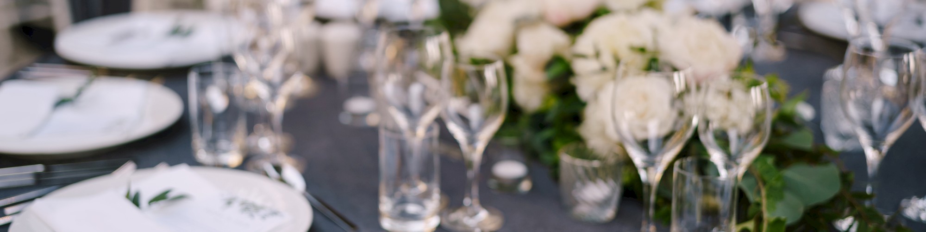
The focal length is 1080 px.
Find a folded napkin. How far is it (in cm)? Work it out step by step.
Pixel: (96, 107)
Endpoints: (38, 128), (144, 95)
Apparent size = √((144 − 38)² + (128 − 95)²) = 111 px
Actual size ≈ 13.8 cm
Depth = focal length × actual size / apparent size = 1080 × 13.8 / 111 = 134.3 cm
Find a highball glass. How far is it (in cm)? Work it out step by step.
Pixel: (216, 114)
Endpoints: (211, 63), (221, 166)
Apparent size = √((221 − 211)² + (166 − 63)²) = 103 px
Actual size ≈ 12.2 cm
Depth = focal length × actual size / apparent size = 1080 × 12.2 / 103 = 127.9 cm
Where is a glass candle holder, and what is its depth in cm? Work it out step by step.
Pixel: (590, 183)
Endpoints: (576, 144), (603, 222)
Apparent size = √((603 − 576)² + (222 − 144)²) = 83 px
Actual size ≈ 8.7 cm
Depth = focal length × actual size / apparent size = 1080 × 8.7 / 83 = 113.2 cm
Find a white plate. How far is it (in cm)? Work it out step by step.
Pixel: (143, 40)
Endpoints: (54, 43), (223, 36)
Apparent size = √((223 − 54)² + (43 − 36)²) = 169 px
Actual size ≈ 26.1 cm
Depth = focal length × actual size / apparent size = 1080 × 26.1 / 169 = 166.8 cm
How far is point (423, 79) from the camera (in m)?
1.165
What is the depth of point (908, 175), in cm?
129.4
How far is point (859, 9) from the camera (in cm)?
166.3
